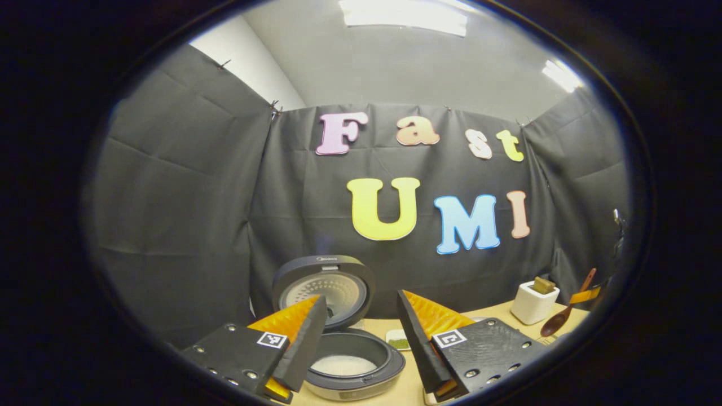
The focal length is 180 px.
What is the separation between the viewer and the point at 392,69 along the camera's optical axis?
5.884 feet

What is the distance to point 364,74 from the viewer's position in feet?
6.45

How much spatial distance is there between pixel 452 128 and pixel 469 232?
774 mm

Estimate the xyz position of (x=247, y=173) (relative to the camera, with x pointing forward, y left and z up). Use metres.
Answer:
(0.829, 0.635, 0.190)

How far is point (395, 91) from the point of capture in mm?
2248

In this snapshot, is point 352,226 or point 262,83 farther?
point 262,83

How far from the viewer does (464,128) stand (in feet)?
3.32

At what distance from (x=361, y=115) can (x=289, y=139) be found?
49.7 cm

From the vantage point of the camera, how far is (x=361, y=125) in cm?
103.4

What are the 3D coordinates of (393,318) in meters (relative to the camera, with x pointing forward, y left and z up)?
(0.696, -0.146, -0.627)

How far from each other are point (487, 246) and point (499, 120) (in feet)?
3.95

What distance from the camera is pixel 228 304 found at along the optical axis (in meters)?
0.53

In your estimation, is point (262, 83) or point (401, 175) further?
point (262, 83)

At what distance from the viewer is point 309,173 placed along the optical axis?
3.026 feet

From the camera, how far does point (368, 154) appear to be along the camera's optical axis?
0.95m

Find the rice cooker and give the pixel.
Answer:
(361, 379)

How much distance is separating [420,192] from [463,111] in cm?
92.4

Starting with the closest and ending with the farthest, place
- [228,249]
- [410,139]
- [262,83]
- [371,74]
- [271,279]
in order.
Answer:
[228,249], [271,279], [410,139], [262,83], [371,74]

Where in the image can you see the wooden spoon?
(555, 322)
